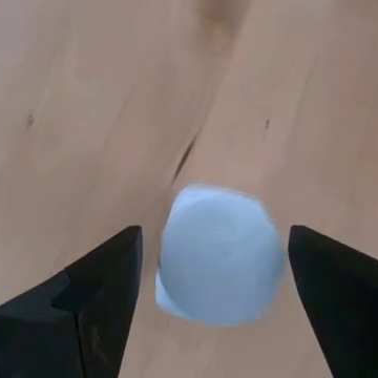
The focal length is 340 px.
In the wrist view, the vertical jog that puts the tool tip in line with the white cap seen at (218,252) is 1 mm down.
